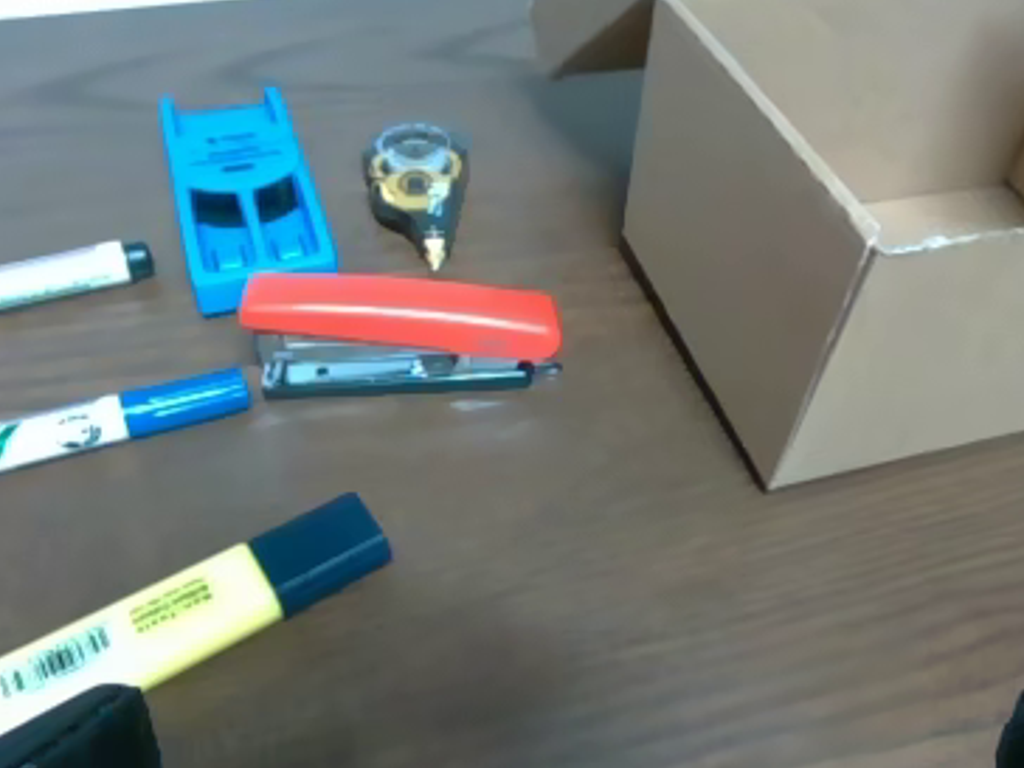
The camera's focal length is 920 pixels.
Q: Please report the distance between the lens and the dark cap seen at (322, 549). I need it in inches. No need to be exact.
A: 10 inches
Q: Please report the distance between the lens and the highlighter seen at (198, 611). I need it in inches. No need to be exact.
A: 9 inches
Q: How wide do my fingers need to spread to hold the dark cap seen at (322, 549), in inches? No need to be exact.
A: 1 inch
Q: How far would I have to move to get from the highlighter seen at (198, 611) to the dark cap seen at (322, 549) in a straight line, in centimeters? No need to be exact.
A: 4 centimeters
